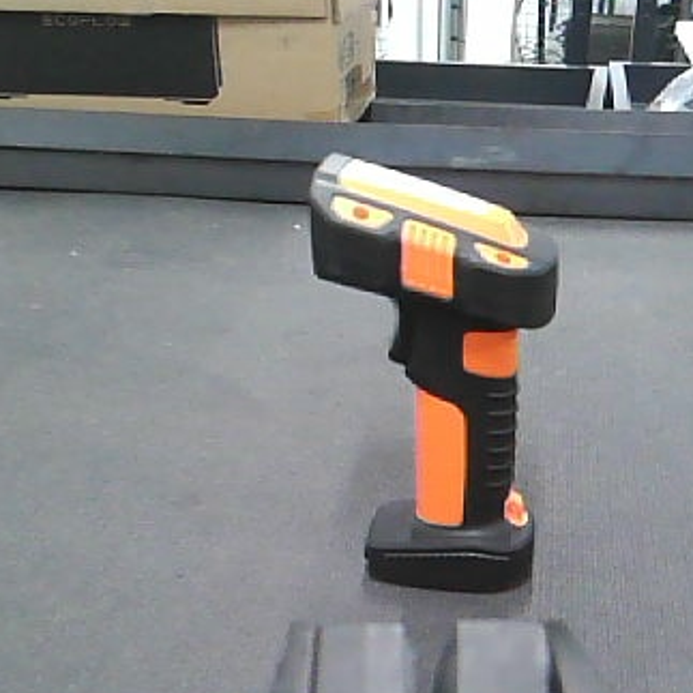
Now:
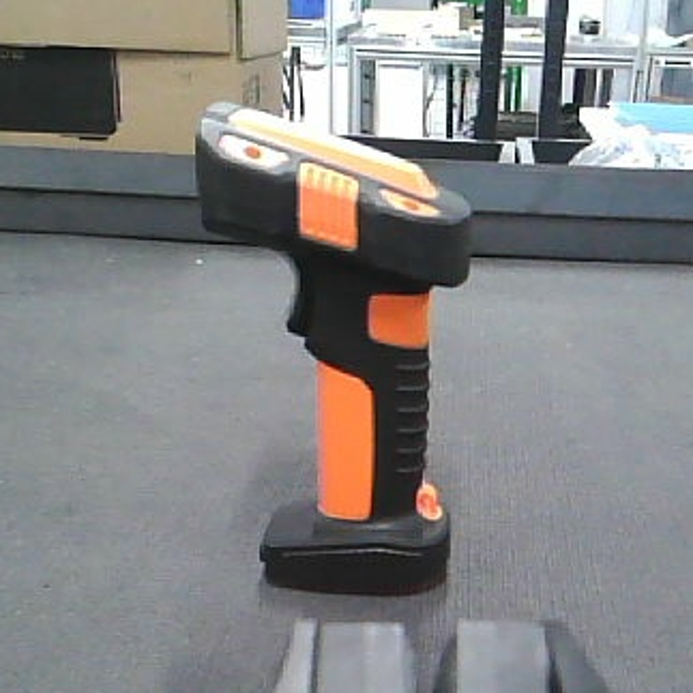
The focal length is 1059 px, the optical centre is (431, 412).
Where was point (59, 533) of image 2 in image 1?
[186, 523]
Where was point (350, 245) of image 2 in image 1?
[447, 295]
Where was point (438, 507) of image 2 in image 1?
[524, 513]
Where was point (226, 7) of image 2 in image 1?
out of view
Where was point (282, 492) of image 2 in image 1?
[382, 482]
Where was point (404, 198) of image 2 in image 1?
[496, 250]
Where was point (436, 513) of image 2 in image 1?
[522, 519]
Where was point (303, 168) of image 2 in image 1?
[406, 226]
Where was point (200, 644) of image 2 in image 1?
hidden
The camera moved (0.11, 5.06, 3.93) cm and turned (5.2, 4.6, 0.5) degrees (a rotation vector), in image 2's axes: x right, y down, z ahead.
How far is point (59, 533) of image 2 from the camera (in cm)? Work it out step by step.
In image 1: (186, 523)
Lens distortion: small
With the camera's turn undone = (186, 523) rotated by (-5.2, -4.6, -0.5) degrees = (92, 628)
Disparity in y = 628 - 533 = 95 px
Pixels from centre = 628 - 412 = 216 px
Depth = (focal length * move down - pixels from centre * move ahead) / disparity = (1059 * 5.06 - 216 * 3.93) / 95 = (5358.54 - 848.88) / 95 = 4509.66 / 95 = 47.5 cm
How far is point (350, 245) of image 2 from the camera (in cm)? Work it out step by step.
In image 1: (447, 295)
Lens distortion: small
With the camera's turn undone = (447, 295) rotated by (-5.2, -4.6, -0.5) degrees = (361, 392)
Disparity in y = 392 - 245 = 147 px
Pixels from centre = 392 - 412 = -20 px
Depth = (focal length * move down - pixels from centre * move ahead) / disparity = (1059 * 5.06 - (-20) * 3.93) / 147 = (5358.54 - (-78.6)) / 147 = 5437.14 / 147 = 37.0 cm
